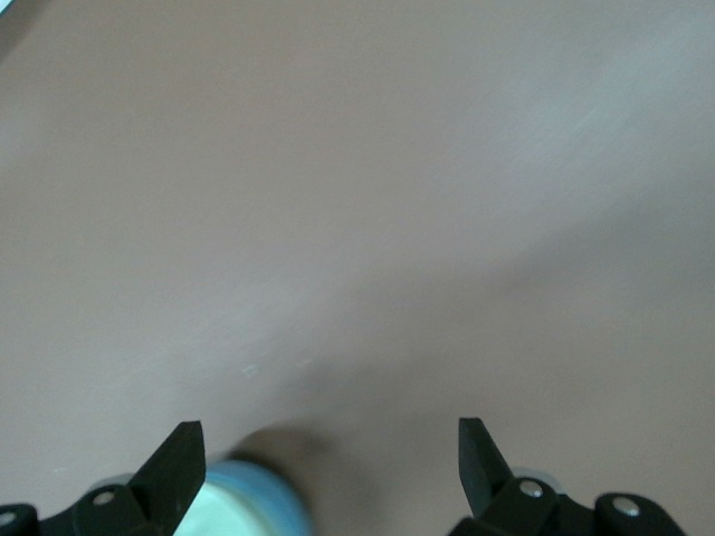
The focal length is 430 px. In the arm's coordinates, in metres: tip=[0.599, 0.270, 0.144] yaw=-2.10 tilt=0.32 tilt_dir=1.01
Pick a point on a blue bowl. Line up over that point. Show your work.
Blue bowl: pixel (268, 499)
Going straight down, the gripper lands at: (405, 337)
Gap right in the picture ≈ -0.091 m
Gap up in the picture ≈ -0.117 m
Picture right, in the arm's axes = (cos(yaw), sin(yaw)) = (cos(-2.10), sin(-2.10)) = (-0.505, -0.863)
Picture up, in the arm's axes = (-sin(yaw), cos(yaw)) = (0.863, -0.505)
Move = gap right × picture right + gap up × picture up = -0.091 × (-0.505, -0.863) + (-0.117) × (0.863, -0.505) = (-0.055, 0.138) m
New position = tip + move = (0.599, 0.270) + (-0.055, 0.138) = (0.544, 0.408) m
Distance to move = √((-0.055)² + 0.138²) = 0.149 m
Lined up before the move (within 0.02 m)? 0.149 ≥ 0.02, so no
